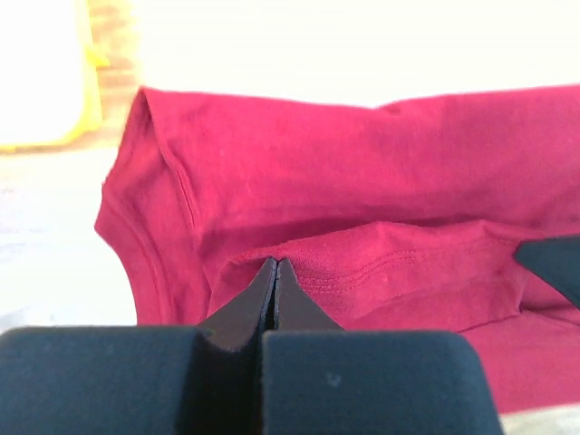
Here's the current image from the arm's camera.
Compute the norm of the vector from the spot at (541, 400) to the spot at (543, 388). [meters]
Roughly 0.010 meters.

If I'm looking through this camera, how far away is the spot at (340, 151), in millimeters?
Roughly 232 millimeters.

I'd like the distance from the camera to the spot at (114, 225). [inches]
Roughly 8.9 inches.

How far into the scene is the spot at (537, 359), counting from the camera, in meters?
Roughly 0.267 meters.

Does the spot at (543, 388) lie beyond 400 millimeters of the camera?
No.

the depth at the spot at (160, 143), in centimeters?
Roughly 21.6 centimeters.

